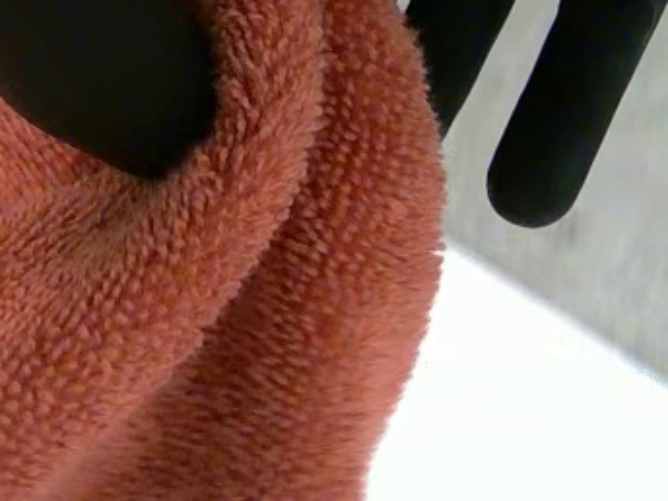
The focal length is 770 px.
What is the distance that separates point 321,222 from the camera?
0.311 ft

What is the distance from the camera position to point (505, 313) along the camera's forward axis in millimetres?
612

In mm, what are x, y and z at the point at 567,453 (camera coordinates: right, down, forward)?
(145, 126, 494)

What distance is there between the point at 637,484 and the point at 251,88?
1.594ft

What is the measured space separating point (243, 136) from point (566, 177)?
6.7cm

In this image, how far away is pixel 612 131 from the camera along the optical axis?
0.618 meters

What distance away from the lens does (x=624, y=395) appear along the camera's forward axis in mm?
587

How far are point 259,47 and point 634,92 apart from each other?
0.582 meters

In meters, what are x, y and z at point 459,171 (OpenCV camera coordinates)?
(0.111, -0.071, 0.686)

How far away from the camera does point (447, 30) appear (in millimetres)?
137

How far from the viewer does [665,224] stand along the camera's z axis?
2.024 feet

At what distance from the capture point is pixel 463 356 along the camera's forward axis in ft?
1.759

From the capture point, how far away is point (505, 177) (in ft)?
0.440
